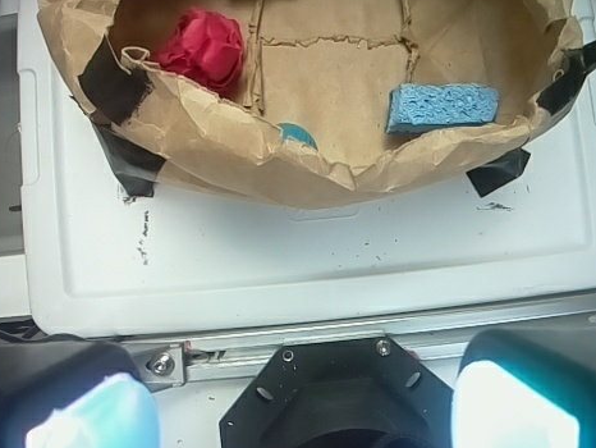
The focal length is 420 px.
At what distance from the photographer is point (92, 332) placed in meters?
0.28

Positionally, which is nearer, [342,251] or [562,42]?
[562,42]

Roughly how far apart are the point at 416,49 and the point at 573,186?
145mm

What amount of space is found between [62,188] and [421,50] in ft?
0.88

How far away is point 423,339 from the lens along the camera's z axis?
0.28 meters

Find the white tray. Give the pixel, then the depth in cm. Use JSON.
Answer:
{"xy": [333, 251], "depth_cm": 28.3}

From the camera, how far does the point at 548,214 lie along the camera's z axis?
28.7cm

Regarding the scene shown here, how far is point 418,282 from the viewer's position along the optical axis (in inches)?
11.07

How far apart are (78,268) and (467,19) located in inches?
12.62

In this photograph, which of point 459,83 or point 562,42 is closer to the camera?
point 562,42

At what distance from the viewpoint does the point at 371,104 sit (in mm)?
286

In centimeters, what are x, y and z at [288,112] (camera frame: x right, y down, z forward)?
(-0.6, -7.6, 28.4)

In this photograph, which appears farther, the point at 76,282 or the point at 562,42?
the point at 76,282

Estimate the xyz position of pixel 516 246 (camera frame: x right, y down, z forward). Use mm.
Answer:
(148, 15, 286)

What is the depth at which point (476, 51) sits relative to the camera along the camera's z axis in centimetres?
28.9

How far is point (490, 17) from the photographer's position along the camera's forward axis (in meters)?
0.28

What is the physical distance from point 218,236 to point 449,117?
16.7 centimetres

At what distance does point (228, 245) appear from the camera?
283 mm
